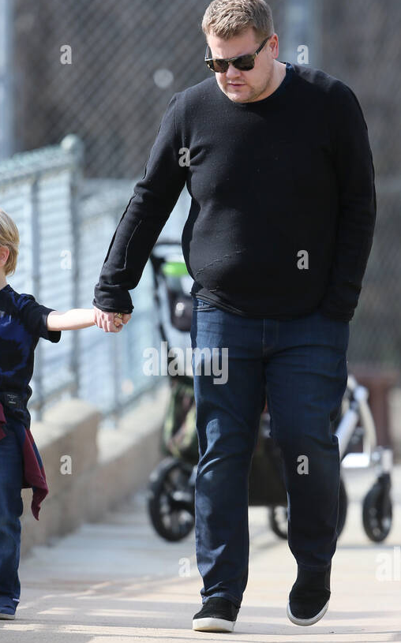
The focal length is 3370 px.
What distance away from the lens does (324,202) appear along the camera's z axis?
9.38 metres

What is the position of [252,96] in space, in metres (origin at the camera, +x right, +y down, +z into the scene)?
(0.14, -0.62, 9.30)

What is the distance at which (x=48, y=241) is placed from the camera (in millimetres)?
15518

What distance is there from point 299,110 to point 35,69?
18.6 meters

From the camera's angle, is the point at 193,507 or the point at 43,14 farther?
the point at 43,14

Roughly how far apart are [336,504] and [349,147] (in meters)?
1.10

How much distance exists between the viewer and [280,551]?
14.1m

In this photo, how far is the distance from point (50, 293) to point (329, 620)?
550cm

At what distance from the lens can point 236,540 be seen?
964 cm

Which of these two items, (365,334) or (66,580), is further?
(365,334)

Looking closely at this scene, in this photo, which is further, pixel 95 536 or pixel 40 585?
pixel 95 536

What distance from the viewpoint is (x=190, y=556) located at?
554 inches

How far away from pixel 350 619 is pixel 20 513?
1.05 meters

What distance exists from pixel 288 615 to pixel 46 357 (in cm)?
587

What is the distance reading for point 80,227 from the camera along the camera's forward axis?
664 inches

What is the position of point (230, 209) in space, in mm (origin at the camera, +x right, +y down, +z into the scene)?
(84, -311, 9362)

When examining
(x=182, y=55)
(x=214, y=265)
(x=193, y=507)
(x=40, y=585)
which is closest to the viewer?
(x=214, y=265)

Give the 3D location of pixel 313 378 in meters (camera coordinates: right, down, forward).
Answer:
(0.32, 0.16, 9.46)

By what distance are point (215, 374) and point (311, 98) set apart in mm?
833

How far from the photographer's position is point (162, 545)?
14.8m

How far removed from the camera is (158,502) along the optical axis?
48.2 feet

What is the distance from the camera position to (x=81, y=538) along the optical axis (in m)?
15.1

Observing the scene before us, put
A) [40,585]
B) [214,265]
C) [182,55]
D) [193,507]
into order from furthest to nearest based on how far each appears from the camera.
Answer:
1. [182,55]
2. [193,507]
3. [40,585]
4. [214,265]
